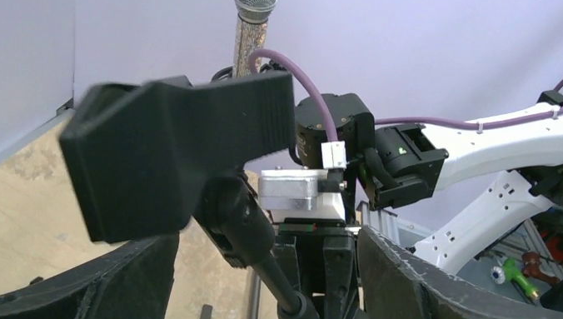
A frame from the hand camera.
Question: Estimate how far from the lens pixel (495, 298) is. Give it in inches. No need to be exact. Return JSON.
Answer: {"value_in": 3}

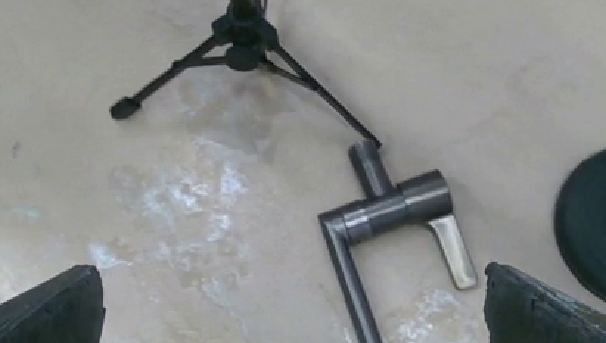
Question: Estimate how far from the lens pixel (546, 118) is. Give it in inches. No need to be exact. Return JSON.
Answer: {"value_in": 17}

